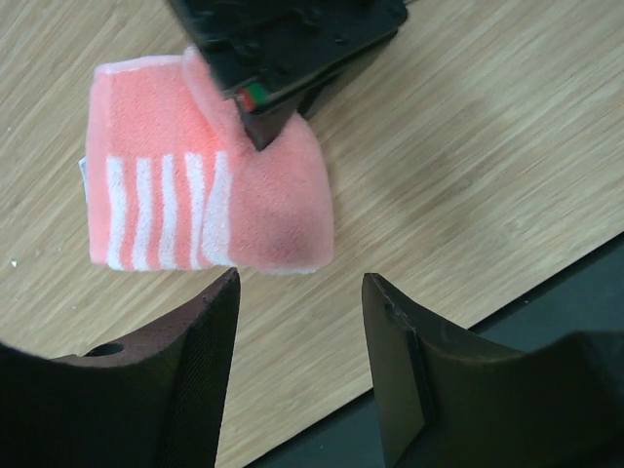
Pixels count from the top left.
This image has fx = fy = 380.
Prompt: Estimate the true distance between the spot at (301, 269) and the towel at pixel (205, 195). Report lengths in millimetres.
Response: 70 millimetres.

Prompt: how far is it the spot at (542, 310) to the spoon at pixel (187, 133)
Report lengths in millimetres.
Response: No spoon visible.

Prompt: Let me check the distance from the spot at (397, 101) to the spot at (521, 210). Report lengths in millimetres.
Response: 85 millimetres.

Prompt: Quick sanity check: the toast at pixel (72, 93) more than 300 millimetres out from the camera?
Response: Not in this picture.

